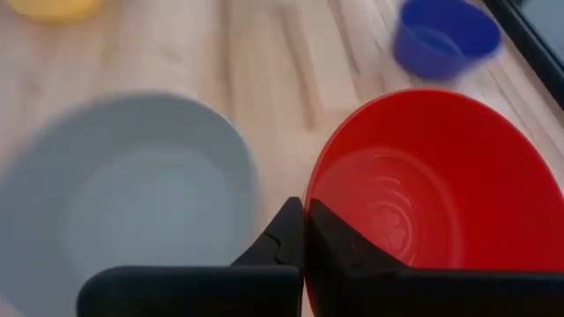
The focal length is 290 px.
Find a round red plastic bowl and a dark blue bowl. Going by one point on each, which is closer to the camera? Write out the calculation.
Round red plastic bowl: at (432, 176), depth ≈ 14.4 cm
Dark blue bowl: at (447, 32), depth ≈ 37.2 cm
Depths: 14.4 < 37.2
Closer: round red plastic bowl
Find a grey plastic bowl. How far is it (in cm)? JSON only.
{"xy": [128, 192], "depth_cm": 23.5}
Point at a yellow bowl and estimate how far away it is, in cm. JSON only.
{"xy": [69, 14], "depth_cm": 31.5}
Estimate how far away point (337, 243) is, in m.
0.07
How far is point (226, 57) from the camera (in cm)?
32.7
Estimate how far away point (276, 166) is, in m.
0.27
